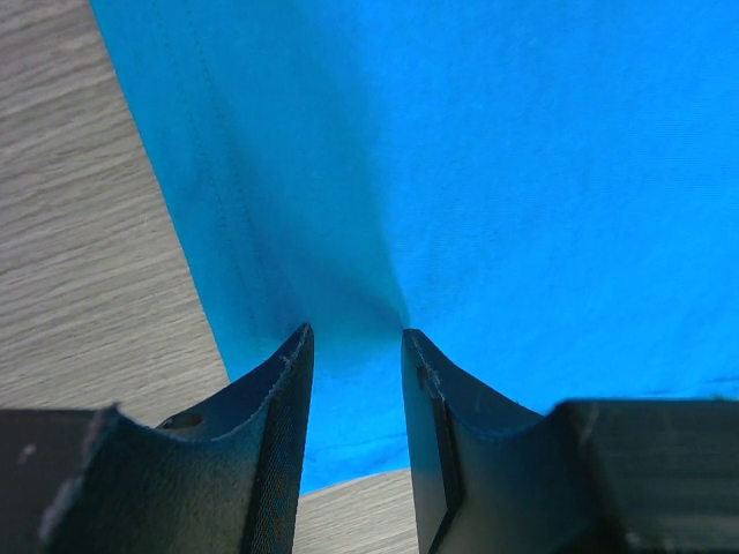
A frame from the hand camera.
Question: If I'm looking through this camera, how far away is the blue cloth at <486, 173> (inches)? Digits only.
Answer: 5.4

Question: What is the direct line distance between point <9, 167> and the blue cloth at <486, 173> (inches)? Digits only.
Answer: 5.1

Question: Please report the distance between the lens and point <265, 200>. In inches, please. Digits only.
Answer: 5.1

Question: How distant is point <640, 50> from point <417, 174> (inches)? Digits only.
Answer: 2.8

